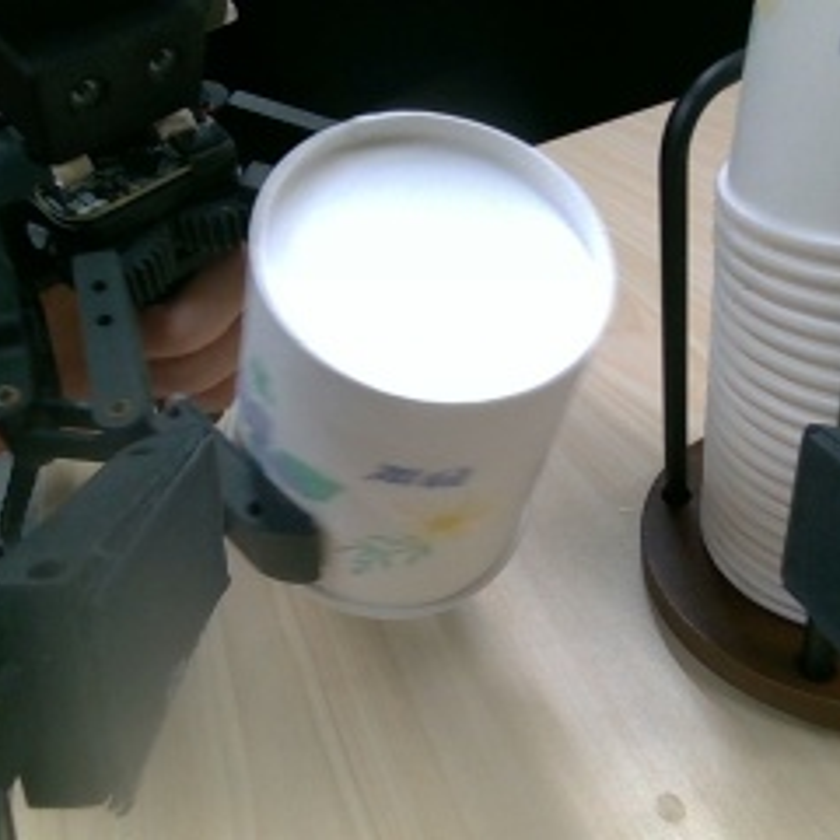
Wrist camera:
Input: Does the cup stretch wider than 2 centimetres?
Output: Yes
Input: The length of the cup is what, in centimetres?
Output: Around 9.4 centimetres long.
